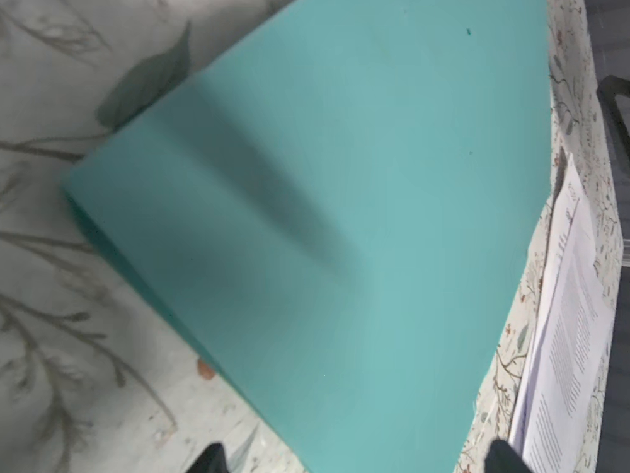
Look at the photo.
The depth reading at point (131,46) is 10.3 centimeters.
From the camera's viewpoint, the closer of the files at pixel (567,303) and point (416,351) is point (416,351).
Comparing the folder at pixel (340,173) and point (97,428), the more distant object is the folder at pixel (340,173).
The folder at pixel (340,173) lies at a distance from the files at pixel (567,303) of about 40.7 centimeters.
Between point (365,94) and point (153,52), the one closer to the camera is point (153,52).
